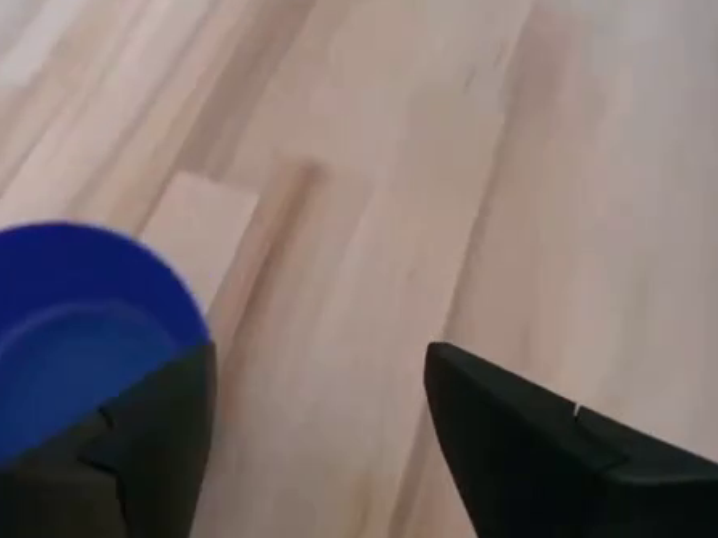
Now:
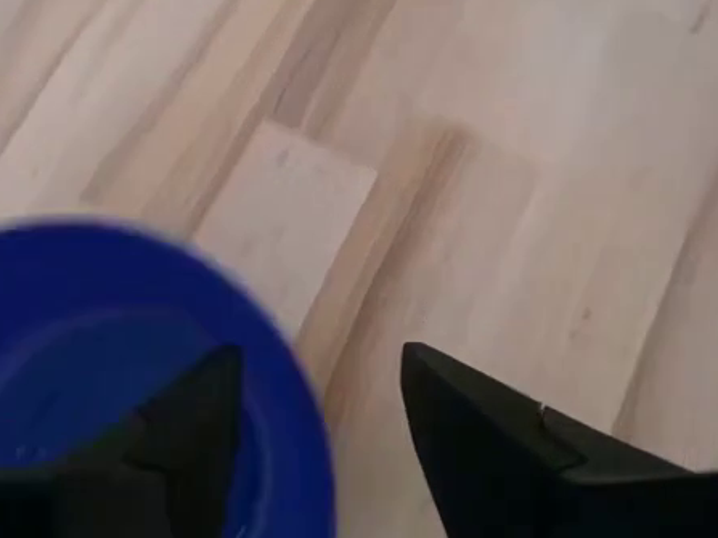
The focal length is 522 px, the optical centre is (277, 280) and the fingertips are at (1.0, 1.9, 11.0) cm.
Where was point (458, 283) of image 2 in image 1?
[320, 267]
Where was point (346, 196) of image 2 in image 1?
[238, 215]
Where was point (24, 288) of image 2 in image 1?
[14, 276]
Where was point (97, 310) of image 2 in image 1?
[66, 299]
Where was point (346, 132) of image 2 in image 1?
[236, 173]
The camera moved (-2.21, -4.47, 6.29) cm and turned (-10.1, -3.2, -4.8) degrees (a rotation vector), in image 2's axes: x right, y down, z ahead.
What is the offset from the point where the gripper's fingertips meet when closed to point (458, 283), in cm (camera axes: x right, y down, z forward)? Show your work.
Match in image 1: (320, 267)
Lens distortion: small
Corrected for the turn = (320, 267) rotated by (10.1, 3.2, 4.8) degrees = (356, 178)
Parallax in y = 178 - 283 = -105 px
Pixels from centre = 178 - 280 = -102 px
Depth = (focal length × move down - pixels from centre × move ahead) / parallax = (522 × (-4.47) - (-102) × 6.29) / (-105) = (-2333.34 - (-641.58)) / (-105) = -1691.76 / (-105) = 16.1 cm
Right of the camera = (x - centre x) × depth / focal length = (458 - 277) × 16.1 / 522 = 5.6 cm
Down from the camera = (y - centre y) × depth / focal length = (283 - 280) × 16.1 / 522 = 0.1 cm
From the fingertips = (right, down, depth) - fingertips = (5.6, 0.1, 16.1) - (1.0, 1.9, 11.0) = (4.6, -1.8, 5.1) cm
Would the fingertips close on that exact spot? no
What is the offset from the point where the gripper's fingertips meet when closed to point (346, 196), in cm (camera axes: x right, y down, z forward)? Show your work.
Match in image 1: (238, 215)
Lens distortion: small
Corrected for the turn = (238, 215) rotated by (10.1, 3.2, 4.8) degrees = (276, 117)
Parallax in y = 117 - 196 = -79 px
Pixels from centre = 117 - 280 = -163 px
Depth = (focal length × move down - pixels from centre × move ahead) / parallax = (522 × (-4.47) - (-163) × 6.29) / (-79) = (-2333.34 - (-1025.27)) / (-79) = -1308.07 / (-79) = 16.6 cm
Right of the camera = (x - centre x) × depth / focal length = (346 - 277) × 16.6 / 522 = 2.2 cm
Down from the camera = (y - centre y) × depth / focal length = (196 - 280) × 16.6 / 522 = -2.7 cm
From the fingertips = (right, down, depth) - fingertips = (2.2, -2.7, 16.6) - (1.0, 1.9, 11.0) = (1.2, -4.6, 5.6) cm
Would the fingertips close on that exact spot? no
